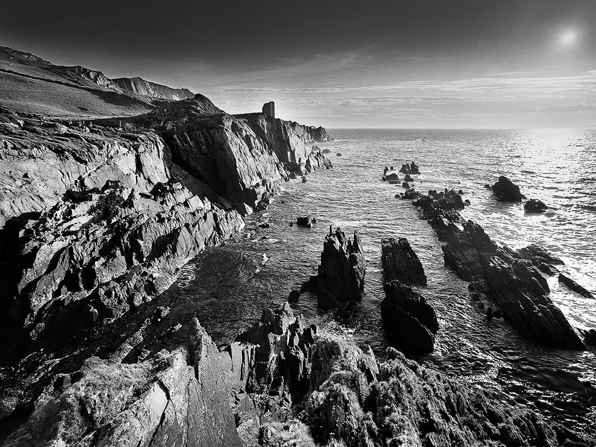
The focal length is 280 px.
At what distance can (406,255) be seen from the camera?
36519mm

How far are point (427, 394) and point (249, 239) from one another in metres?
34.3

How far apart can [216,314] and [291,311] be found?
27.2ft

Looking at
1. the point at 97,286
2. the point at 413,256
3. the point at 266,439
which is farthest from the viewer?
the point at 413,256

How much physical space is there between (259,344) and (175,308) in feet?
46.6

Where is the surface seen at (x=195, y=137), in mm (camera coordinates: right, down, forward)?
(-21685, -18166, 59318)

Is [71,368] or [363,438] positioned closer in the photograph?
[363,438]

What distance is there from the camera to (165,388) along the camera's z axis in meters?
11.8

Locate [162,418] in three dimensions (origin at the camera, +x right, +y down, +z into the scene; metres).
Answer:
(-5.39, 7.78, 11.09)

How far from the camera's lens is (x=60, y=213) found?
31059 mm

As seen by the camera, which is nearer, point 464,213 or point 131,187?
point 131,187

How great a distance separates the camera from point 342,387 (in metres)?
15.0

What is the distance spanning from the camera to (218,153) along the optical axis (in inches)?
2332

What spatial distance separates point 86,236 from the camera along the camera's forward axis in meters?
30.6

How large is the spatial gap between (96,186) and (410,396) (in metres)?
43.8

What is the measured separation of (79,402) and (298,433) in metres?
9.19

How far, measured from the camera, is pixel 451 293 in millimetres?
31347

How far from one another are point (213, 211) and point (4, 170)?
2439 cm

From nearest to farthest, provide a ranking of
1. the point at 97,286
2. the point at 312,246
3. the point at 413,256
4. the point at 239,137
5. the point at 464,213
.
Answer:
the point at 97,286 → the point at 413,256 → the point at 312,246 → the point at 464,213 → the point at 239,137

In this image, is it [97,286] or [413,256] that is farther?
[413,256]

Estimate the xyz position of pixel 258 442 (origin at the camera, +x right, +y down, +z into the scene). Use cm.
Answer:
(-172, 969, 1227)

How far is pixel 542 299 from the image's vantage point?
27234mm

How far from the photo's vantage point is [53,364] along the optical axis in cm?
2190
